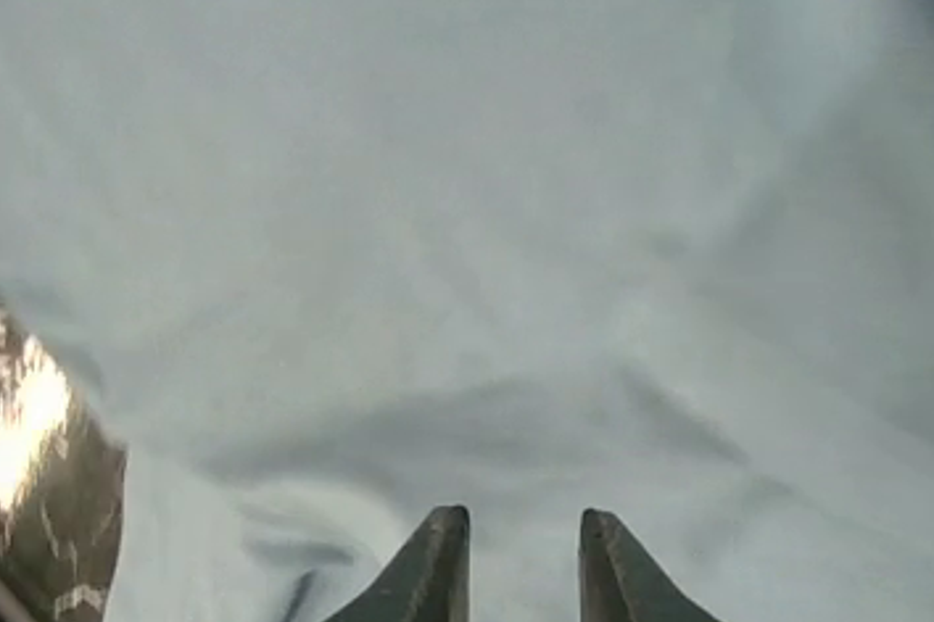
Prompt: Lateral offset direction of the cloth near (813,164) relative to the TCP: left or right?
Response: Right, judging by the image.

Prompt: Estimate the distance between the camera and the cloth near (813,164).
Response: Somewhere near 218 millimetres.

